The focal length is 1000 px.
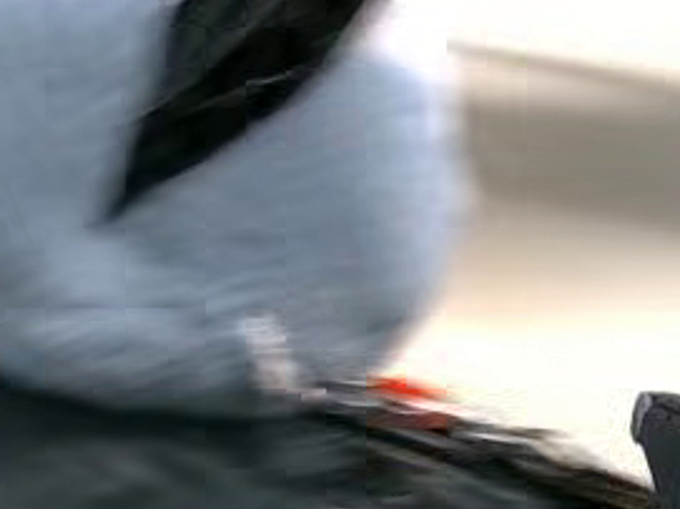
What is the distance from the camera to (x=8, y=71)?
125 mm

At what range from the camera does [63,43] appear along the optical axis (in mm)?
126

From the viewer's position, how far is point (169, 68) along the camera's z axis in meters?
0.13

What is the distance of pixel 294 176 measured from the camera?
0.13 metres

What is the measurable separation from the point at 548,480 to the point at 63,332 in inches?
2.78

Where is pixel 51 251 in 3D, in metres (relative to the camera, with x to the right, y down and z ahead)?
(-0.039, 0.000, 0.129)

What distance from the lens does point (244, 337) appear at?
134 millimetres

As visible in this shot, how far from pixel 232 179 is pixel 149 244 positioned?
0.01 metres

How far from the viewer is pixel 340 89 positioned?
0.14 metres

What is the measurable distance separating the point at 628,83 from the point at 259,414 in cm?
17.0

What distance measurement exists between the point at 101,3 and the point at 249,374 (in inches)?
2.06

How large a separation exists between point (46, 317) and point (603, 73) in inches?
7.38

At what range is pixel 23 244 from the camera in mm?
128

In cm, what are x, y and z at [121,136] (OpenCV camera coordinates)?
(-2.9, -1.5, 12.8)

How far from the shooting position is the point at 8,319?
13.1cm

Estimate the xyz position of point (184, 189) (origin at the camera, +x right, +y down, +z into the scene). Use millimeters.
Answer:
(-21, -9, 133)

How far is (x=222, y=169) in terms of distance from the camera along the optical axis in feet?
0.44

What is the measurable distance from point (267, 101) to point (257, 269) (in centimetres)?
2.2
